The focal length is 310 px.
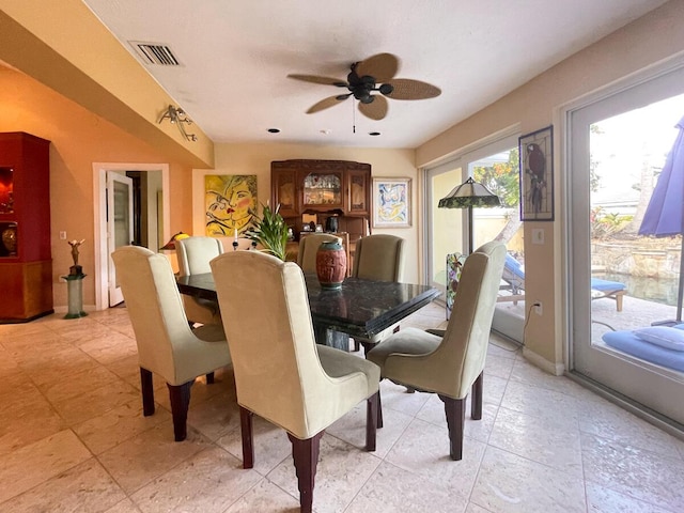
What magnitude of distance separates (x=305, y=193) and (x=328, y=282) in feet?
9.28

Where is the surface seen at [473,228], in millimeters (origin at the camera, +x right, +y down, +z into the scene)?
(1562, -335, 3631)

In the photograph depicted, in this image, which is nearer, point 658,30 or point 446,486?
point 446,486

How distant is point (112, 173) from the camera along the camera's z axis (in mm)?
4535

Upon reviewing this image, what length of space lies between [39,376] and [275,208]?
9.68 ft

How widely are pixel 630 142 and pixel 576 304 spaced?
3.76 feet

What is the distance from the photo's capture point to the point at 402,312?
1461 millimetres

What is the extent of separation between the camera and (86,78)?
72.8 inches

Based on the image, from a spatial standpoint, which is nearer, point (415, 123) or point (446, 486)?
point (446, 486)

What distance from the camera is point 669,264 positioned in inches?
71.7

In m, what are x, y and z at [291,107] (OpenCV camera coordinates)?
(-0.53, -1.55, 3.18)

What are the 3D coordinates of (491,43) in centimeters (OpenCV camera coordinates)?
(100, -143, 206)

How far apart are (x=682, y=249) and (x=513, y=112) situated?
1.66 m

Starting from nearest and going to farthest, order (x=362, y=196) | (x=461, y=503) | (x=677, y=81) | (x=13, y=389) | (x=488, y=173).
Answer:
(x=461, y=503) → (x=677, y=81) → (x=13, y=389) → (x=488, y=173) → (x=362, y=196)

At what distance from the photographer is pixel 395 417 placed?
1.84m

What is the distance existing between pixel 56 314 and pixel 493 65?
5.80 m

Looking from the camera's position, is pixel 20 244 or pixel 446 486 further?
pixel 20 244

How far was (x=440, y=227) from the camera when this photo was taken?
15.1ft

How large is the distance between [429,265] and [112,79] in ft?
14.0

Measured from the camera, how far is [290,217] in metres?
4.52

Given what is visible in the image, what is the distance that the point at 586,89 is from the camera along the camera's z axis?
81.9 inches

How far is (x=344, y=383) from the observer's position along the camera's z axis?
4.16 feet

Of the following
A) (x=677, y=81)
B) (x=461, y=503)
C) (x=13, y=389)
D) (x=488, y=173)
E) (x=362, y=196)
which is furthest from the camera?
(x=362, y=196)
